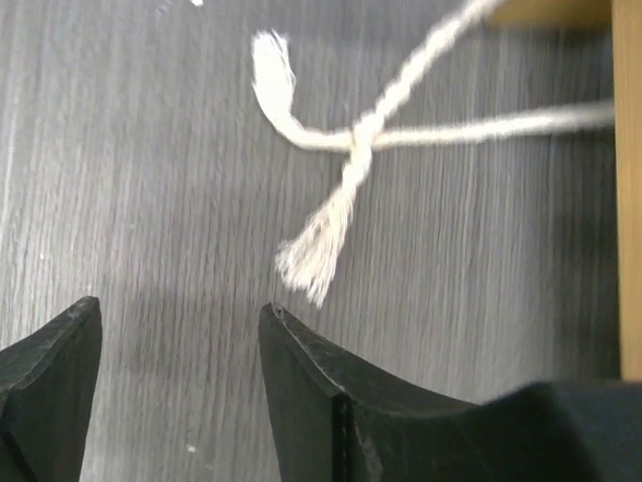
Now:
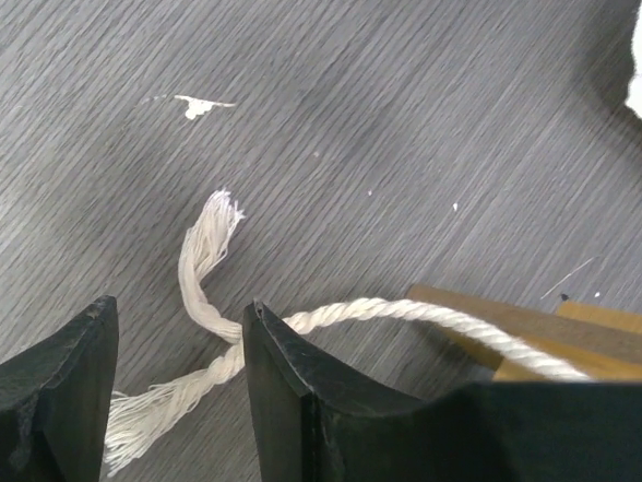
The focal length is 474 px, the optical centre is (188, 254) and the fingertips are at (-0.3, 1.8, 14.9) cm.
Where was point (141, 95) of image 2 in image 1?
[153, 13]
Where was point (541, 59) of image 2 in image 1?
out of view
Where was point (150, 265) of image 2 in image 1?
[242, 130]
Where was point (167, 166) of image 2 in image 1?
[206, 48]
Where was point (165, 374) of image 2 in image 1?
[312, 206]
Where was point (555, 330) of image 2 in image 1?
out of view
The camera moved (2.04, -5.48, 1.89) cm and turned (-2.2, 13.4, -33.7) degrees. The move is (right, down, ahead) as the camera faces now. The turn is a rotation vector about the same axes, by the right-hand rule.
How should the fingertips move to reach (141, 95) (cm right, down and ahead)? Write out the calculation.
Same point in image 1: (153, 13)
Lens distortion: small
Without the rotation = (153, 13) rotated by (2.2, -13.4, 33.7) degrees = (195, -22)
Parallax in y = -22 - 95 = -117 px
Pixels from centre = -22 - 254 = -276 px
Depth = (focal length * move down - pixels from centre * move ahead) / parallax = (474 * (-5.48) - (-276) * 1.89) / (-117) = (-2597.52 - (-521.64)) / (-117) = -2075.88 / (-117) = 17.7 cm
Right of the camera = (x - centre x) * depth / focal length = (141 - 188) * 17.7 / 474 = -1.8 cm
Down from the camera = (y - centre y) * depth / focal length = (95 - 254) * 17.7 / 474 = -5.9 cm
From the fingertips = (right, down, depth) - fingertips = (-1.8, -5.9, 17.7) - (-0.3, 1.8, 14.9) = (-1.5, -7.7, 2.8) cm
If I closed now, would that point be between the fingertips? no
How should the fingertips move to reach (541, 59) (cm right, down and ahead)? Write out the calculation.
Same point in image 1: out of view, so can't triangulate
Depth ≈ 21.8 cm
Right of the camera ≈ 16.5 cm
Down from the camera ≈ -9.1 cm
From the fingertips = (right, down, depth) - fingertips = (16.5, -9.1, 21.8) - (-0.3, 1.8, 14.9) = (16.8, -10.9, 6.9) cm
If I closed now, would that point be between the fingertips? no
